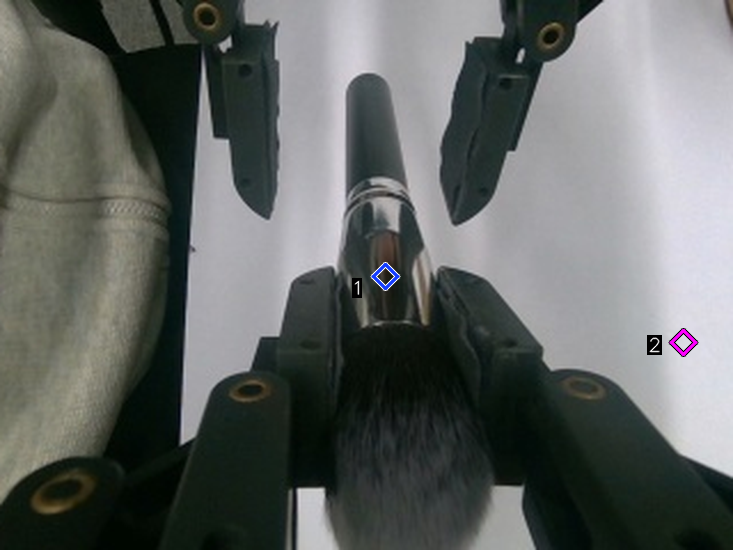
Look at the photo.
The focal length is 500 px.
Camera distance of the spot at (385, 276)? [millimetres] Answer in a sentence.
The camera is 92 millimeters from the spot at (385, 276).
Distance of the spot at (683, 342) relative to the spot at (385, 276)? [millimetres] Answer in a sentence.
It's about 178 millimeters.
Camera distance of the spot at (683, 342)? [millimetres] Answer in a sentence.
That's 212 millimeters.
